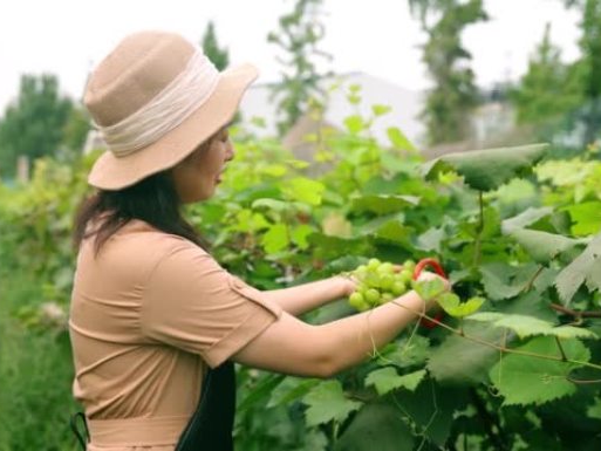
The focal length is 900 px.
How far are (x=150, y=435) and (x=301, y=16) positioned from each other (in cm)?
4023

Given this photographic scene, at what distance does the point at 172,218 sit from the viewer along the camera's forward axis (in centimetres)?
177

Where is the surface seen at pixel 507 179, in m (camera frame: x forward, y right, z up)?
(1.55, 0.35, 0.08)

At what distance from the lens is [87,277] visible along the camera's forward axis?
1757 mm

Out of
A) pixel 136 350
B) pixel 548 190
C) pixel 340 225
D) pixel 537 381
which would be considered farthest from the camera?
pixel 548 190

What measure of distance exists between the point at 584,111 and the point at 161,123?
37.3 ft

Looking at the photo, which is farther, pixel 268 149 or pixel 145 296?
pixel 268 149

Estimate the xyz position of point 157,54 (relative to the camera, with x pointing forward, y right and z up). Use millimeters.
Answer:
(1725, -275, 329)

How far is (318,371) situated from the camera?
159 cm

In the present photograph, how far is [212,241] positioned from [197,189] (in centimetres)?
122

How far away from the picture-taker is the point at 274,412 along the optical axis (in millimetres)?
2673

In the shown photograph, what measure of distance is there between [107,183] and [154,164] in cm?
12

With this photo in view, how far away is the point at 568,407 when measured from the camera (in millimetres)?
1649

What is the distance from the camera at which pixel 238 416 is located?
9.52ft

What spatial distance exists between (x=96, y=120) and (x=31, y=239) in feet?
19.0

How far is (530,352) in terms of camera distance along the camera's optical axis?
4.61 ft

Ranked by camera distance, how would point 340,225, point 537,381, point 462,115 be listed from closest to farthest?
1. point 537,381
2. point 340,225
3. point 462,115

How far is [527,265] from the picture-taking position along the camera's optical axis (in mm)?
1715

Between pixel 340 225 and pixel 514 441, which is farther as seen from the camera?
pixel 340 225

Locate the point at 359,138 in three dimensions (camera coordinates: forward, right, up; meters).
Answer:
(2.98, 0.19, 0.29)

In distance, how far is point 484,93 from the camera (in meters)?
64.6

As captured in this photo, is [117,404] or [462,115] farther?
[462,115]

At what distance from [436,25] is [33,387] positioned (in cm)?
3272
